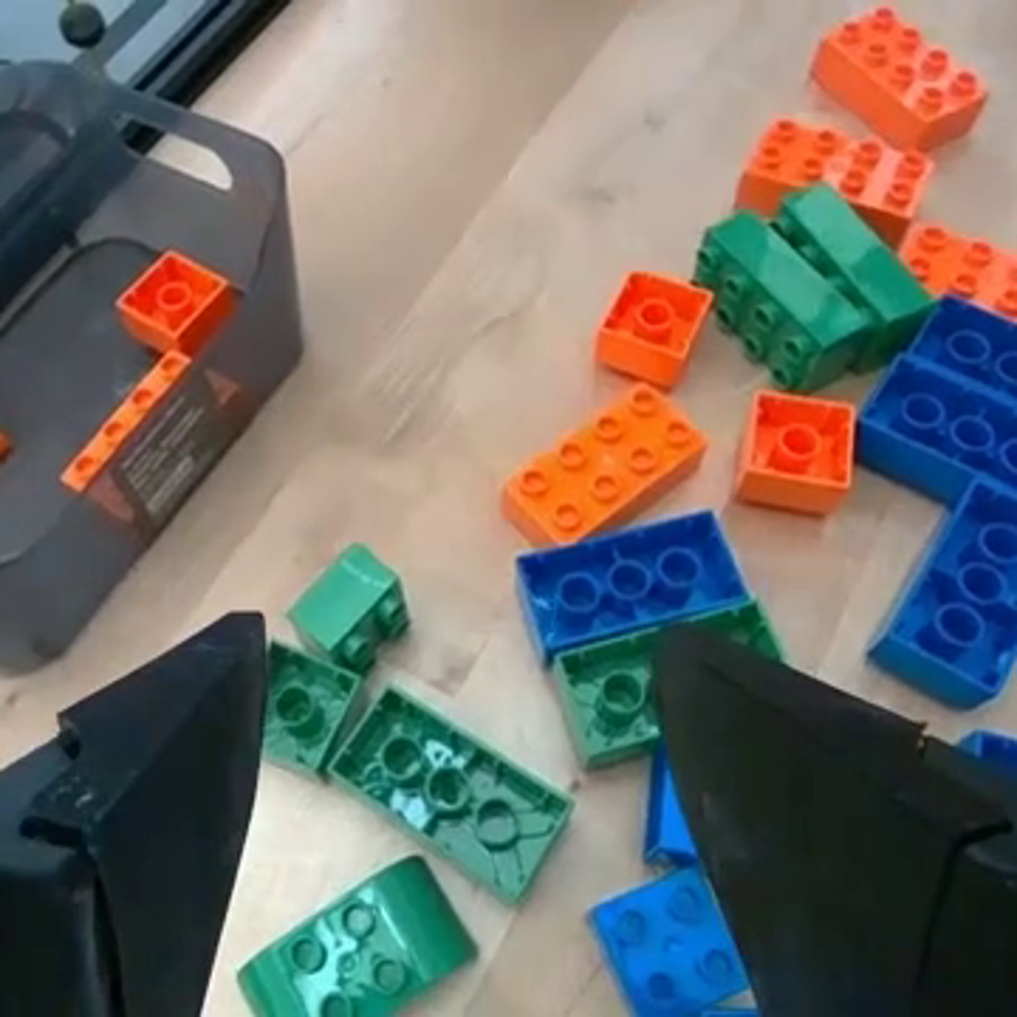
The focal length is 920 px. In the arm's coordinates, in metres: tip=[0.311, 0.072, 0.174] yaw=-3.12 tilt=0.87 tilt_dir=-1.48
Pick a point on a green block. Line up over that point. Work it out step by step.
Green block: at (351, 617)
Where the gripper would land: (475, 893)
Offset right in the image ≈ -0.033 m
Offset up in the image ≈ 0.077 m
Image right, in the arm's axes = (cos(yaw), sin(yaw)) = (cos(-3.12), sin(-3.12)) = (-1.000, -0.022)
Image up, in the arm's axes = (-sin(yaw), cos(yaw)) = (0.022, -1.000)
Move = offset right * image right + offset up * image up = -0.033 * (-1.000, -0.022) + 0.077 * (0.022, -1.000) = (0.035, -0.076) m
New position = tip + move = (0.311, 0.072) + (0.035, -0.076) = (0.346, -0.004) m
Distance to move = sqrt(0.035^2 + (-0.076)^2) = 0.084 m
Lined up before moving (within 0.02 m)? 0.084 >= 0.02, so no
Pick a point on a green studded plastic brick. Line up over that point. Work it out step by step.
Green studded plastic brick: at (464, 800)
Where the gripper would land: (475, 893)
Offset right in the image ≈ -0.002 m
Offset up in the image ≈ 0.023 m
Image right, in the arm's axes = (cos(yaw), sin(yaw)) = (cos(-3.12), sin(-3.12)) = (-1.000, -0.022)
Image up, in the arm's axes = (-sin(yaw), cos(yaw)) = (0.022, -1.000)
Move = offset right * image right + offset up * image up = -0.002 * (-1.000, -0.022) + 0.023 * (0.022, -1.000) = (0.003, -0.023) m
New position = tip + move = (0.311, 0.072) + (0.003, -0.023) = (0.314, 0.049) m
Distance to move = sqrt(0.003^2 + (-0.023)^2) = 0.023 m
Lined up before moving (within 0.02 m)? 0.023 >= 0.02, so no
